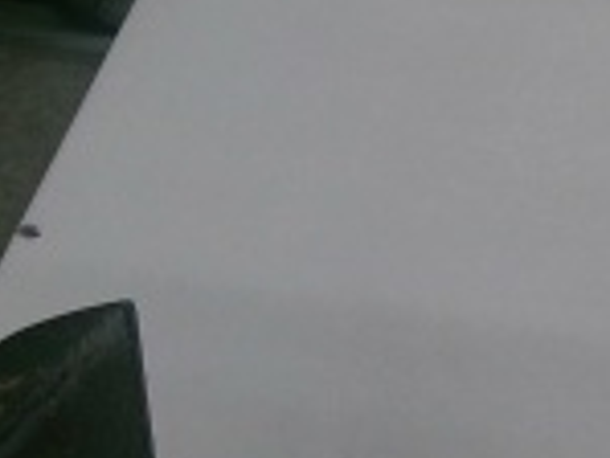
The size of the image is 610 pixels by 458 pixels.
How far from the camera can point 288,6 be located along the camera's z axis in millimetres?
254

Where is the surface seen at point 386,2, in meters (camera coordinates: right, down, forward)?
(0.024, -0.064, 0.260)

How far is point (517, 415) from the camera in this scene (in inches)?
6.29

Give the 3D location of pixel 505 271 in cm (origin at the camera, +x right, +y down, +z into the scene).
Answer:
(4.3, 0.9, 18.6)

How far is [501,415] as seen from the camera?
0.160 meters

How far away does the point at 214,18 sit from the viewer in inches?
9.71

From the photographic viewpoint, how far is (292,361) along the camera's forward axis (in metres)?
0.167

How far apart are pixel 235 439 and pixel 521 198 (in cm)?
9.0

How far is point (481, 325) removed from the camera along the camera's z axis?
175 mm

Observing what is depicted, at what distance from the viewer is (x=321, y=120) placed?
21.9 centimetres

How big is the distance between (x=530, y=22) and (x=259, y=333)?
0.140 m

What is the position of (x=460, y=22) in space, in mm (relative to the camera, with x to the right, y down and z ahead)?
(45, -59, 257)

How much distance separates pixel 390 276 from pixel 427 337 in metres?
0.017

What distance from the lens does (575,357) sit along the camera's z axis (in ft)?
0.559

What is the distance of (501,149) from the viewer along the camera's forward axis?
0.216 metres
